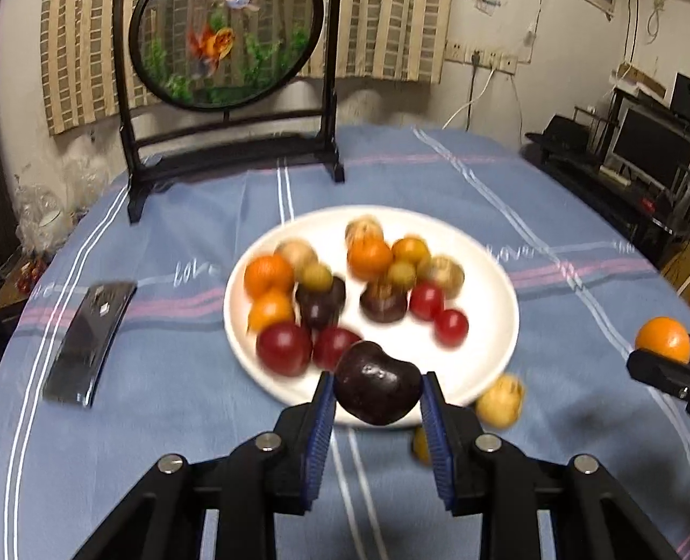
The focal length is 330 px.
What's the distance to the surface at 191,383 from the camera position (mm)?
about 237 mm

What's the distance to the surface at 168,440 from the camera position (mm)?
about 199 mm

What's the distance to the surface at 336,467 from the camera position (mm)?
about 193 mm

